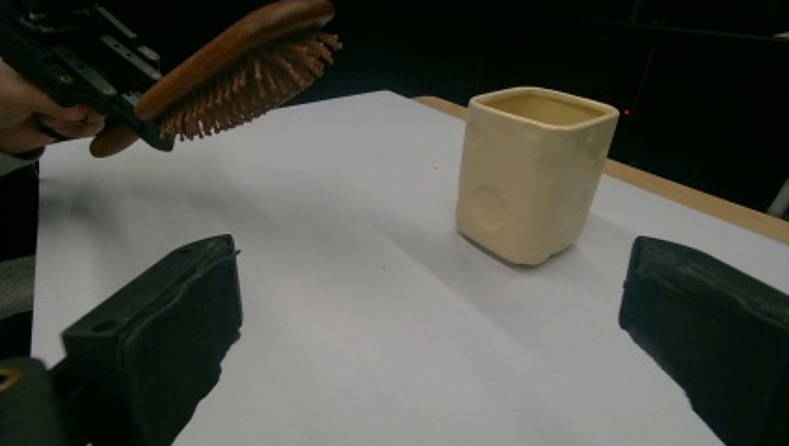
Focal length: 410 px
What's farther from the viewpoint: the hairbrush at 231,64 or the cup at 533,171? the cup
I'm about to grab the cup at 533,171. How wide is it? 99mm
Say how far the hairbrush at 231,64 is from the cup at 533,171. 187mm
